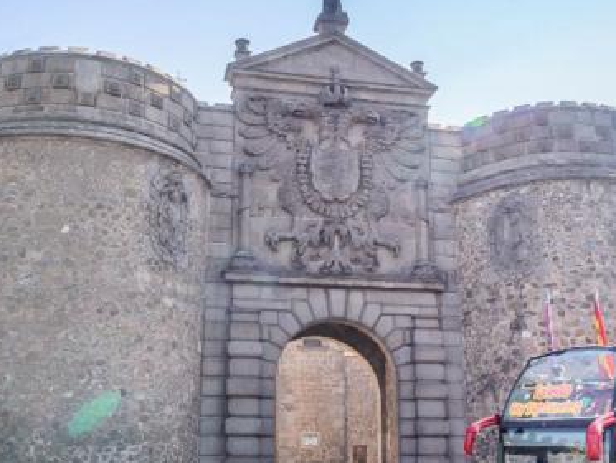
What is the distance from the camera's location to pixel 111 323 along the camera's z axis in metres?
16.0

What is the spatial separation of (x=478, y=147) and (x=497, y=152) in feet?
1.91

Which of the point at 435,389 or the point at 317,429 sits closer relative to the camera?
the point at 435,389

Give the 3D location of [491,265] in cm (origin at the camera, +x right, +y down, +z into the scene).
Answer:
(440, 81, 1916)

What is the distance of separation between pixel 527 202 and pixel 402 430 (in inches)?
241

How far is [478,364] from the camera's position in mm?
18936

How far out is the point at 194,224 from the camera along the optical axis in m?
18.0

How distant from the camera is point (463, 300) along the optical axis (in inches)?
766

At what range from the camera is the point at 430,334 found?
18925 mm

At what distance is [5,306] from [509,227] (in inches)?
434

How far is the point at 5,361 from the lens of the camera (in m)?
15.3

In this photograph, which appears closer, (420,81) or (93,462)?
(93,462)

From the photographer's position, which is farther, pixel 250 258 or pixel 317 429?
pixel 317 429

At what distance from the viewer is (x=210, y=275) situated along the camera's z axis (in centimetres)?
1838

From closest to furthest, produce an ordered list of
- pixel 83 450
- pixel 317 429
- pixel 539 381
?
1. pixel 539 381
2. pixel 83 450
3. pixel 317 429

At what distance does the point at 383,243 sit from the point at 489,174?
322cm

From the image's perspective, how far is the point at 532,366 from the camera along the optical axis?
447 inches

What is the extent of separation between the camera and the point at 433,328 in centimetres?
1899

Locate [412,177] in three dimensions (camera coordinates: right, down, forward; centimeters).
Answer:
(258, -133, 1994)

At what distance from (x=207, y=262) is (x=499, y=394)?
24.0ft

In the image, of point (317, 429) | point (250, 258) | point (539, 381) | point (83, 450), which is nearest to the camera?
point (539, 381)

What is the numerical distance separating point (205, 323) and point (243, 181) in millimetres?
3395

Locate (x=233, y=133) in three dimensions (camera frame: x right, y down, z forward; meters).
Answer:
(-1.73, -2.32, 19.46)
